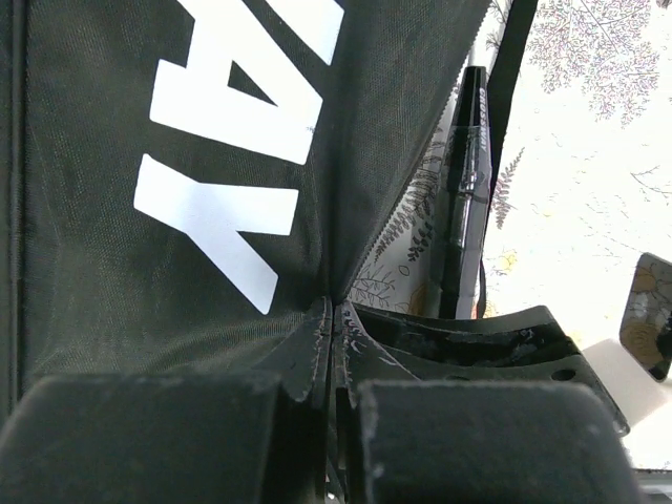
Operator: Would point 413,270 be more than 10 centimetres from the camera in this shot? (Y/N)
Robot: Y
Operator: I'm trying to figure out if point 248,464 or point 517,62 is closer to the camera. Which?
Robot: Going with point 248,464.
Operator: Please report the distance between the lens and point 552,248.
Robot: Roughly 27.3 centimetres.
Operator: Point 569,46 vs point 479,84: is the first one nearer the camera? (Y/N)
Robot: N
